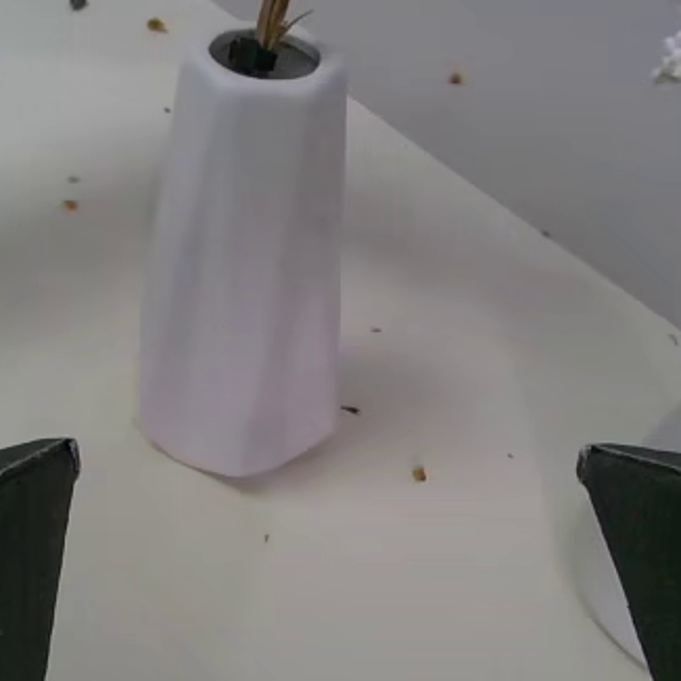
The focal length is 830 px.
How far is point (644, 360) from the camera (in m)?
0.386
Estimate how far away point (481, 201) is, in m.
0.456
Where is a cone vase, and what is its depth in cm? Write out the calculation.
Location: (243, 270)
Opposite edges: (149, 253), (339, 258)
Size in pixels = √((339 - 149)² + (258 - 253)²) = 190 px
True size ≈ 6.0 cm
Distance from the camera = focal length × true size / size in pixels = 830 × 6.0 / 190 = 26.2 cm
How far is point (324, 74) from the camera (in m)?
0.220
